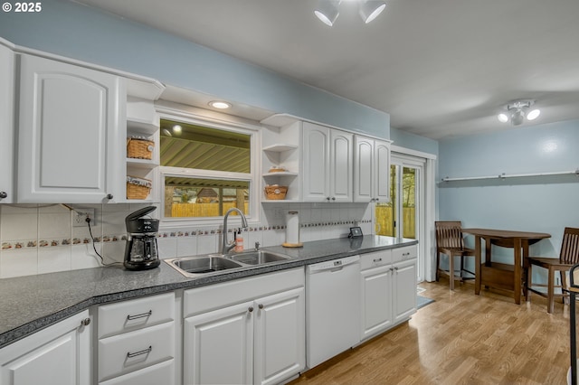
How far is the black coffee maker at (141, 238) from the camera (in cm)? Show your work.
Endpoints: (142, 207), (142, 270)
Actual size ≈ 38.4 cm
Size in pixels = 270 − 207 = 63 px
Focal length ≈ 280 px
Depth = focal length × actual size ÷ size in pixels = 280 × 38.4 ÷ 63 = 170.7 cm
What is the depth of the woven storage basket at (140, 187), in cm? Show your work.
Endpoints: (126, 188), (151, 188)
Actual size ≈ 16.1 cm
Size in pixels = 151 − 126 = 25 px
Depth = focal length × actual size ÷ size in pixels = 280 × 16.1 ÷ 25 = 180.3 cm
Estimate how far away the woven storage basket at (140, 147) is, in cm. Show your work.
Endpoints: (126, 148), (153, 148)
Actual size ≈ 17.4 cm
Size in pixels = 153 − 126 = 27 px
Depth = focal length × actual size ÷ size in pixels = 280 × 17.4 ÷ 27 = 180.4 cm
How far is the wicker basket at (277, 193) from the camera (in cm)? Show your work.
Endpoints: (264, 191), (287, 191)
Actual size ≈ 21.3 cm
Size in pixels = 287 − 264 = 23 px
Depth = focal length × actual size ÷ size in pixels = 280 × 21.3 ÷ 23 = 259.3 cm
